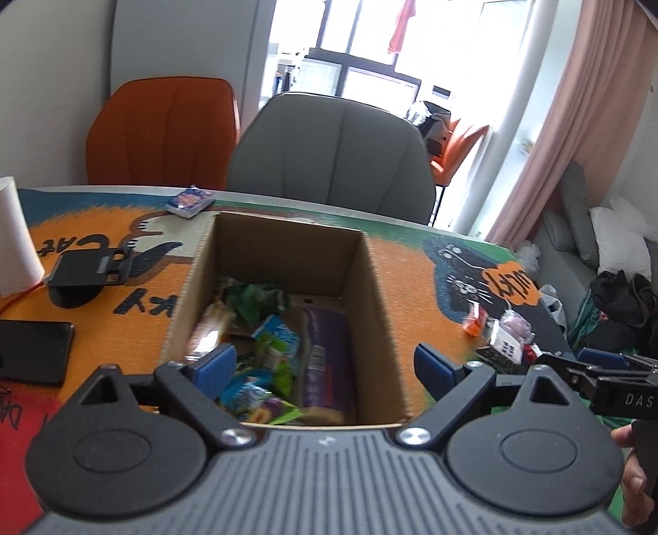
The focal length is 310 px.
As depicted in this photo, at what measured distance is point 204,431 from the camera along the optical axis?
0.062 meters

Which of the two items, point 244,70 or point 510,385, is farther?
point 244,70

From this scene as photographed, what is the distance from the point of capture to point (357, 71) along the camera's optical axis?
2.577 m

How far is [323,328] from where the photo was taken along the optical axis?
0.938ft

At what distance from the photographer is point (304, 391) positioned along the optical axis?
0.242m

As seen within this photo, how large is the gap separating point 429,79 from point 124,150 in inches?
116.01

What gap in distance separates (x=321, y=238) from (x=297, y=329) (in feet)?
0.318

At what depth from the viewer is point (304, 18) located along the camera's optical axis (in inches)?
85.51

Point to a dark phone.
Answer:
(33, 350)

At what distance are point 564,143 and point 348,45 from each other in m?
2.179

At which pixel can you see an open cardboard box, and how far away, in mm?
[288, 247], 320 mm

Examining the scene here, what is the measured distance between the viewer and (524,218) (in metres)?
1.717

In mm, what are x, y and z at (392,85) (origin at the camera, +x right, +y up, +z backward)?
(679, 1962, -2683)

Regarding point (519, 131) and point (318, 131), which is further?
point (519, 131)

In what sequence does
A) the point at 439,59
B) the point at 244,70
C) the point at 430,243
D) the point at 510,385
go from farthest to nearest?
the point at 439,59 → the point at 244,70 → the point at 430,243 → the point at 510,385

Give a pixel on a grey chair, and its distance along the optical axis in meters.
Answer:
[333, 152], 0.684 meters

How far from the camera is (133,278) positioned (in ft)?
1.077

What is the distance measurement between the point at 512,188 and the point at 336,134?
1.567 metres

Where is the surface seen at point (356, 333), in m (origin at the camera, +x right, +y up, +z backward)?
(0.028, -0.055, -0.292)

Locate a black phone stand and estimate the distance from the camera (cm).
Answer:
(89, 270), 28.8 cm

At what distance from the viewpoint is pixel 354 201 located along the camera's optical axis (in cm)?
72.2

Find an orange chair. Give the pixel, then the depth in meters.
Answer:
(165,132), 0.711 meters

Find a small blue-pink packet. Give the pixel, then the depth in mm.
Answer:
(190, 201), 448 mm
